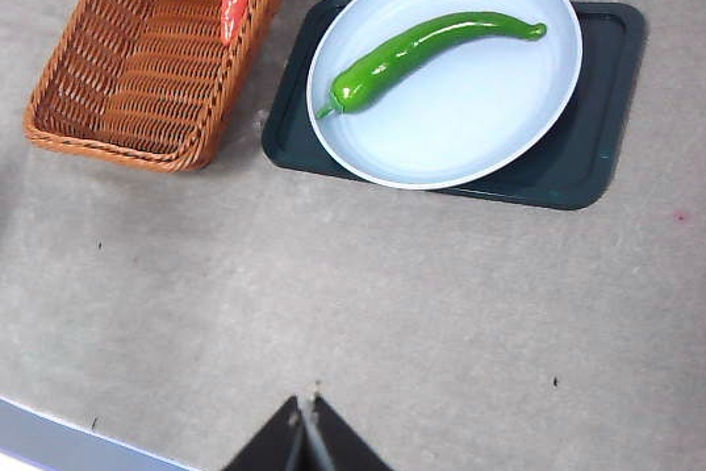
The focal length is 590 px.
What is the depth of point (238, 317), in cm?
46.5
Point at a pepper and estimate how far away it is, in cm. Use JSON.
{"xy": [377, 71], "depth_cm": 44.8}
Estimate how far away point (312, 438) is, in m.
0.11
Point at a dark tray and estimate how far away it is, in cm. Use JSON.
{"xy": [564, 173], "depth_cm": 40.8}
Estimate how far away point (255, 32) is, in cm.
47.2
